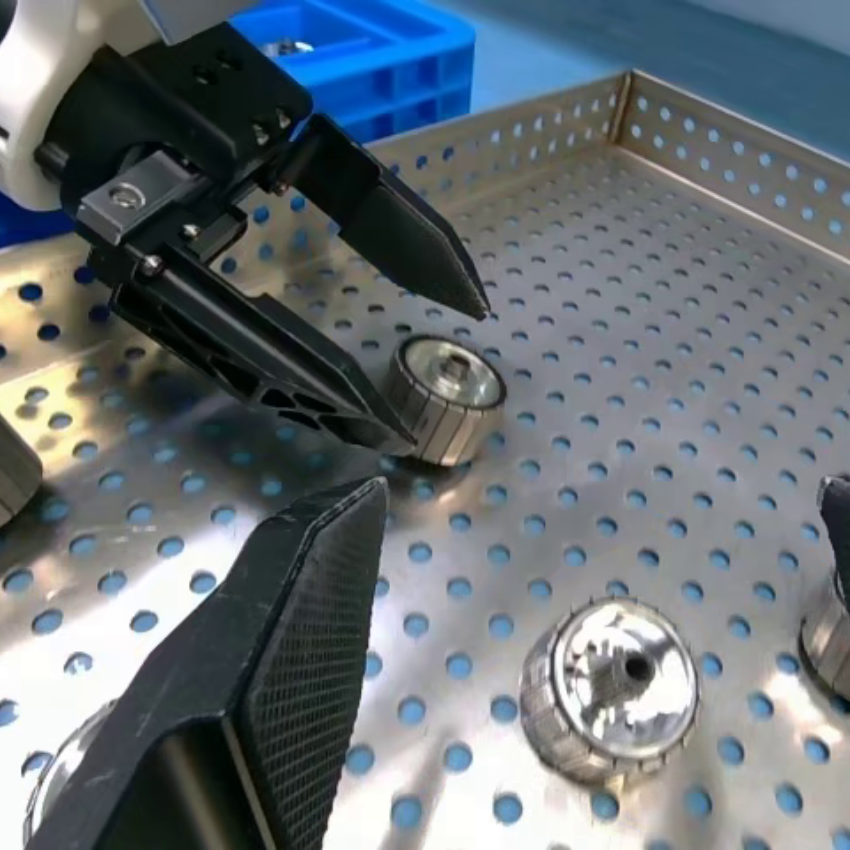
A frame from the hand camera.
would the roller at x=610, y=687 be more than 17 millimetres across
=> yes
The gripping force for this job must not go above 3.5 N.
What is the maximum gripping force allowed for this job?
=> 3.5 N
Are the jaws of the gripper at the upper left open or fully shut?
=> The jaws are open, with a gap between their tips.
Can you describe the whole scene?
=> Several shiny, ridged metal knob-like parts sit on a perforated metal tray with raised sides. A black two-jaw gripper on a white arm reaches in from the upper left towards one of the parts, while dark gripper fingers show in the foreground. A blue plastic crate is behind the tray.
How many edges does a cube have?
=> A cube has twelve edges.
What distance is the roller at x=610, y=687 from the camera at?
=> approximately 150 millimetres
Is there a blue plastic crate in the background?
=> Yes, there is.
